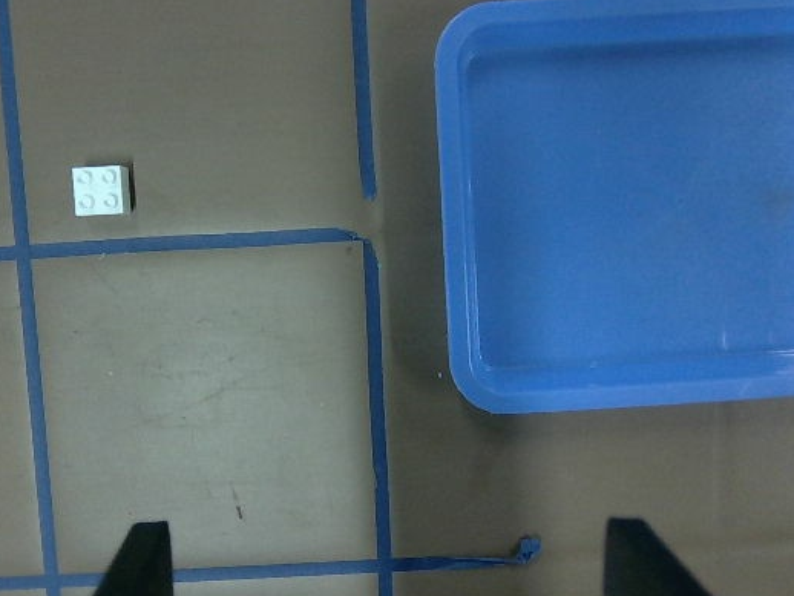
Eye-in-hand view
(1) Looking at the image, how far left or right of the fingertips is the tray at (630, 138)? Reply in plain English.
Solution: From here, 18.5 cm right.
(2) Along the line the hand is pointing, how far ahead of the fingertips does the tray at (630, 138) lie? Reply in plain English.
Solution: It's 34.0 cm.
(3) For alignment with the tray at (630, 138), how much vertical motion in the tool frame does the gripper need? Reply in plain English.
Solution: The tray at (630, 138) is 11.1 cm up.
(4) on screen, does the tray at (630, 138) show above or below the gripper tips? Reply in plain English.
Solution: The tray at (630, 138) appears above the gripper tips in the picture.
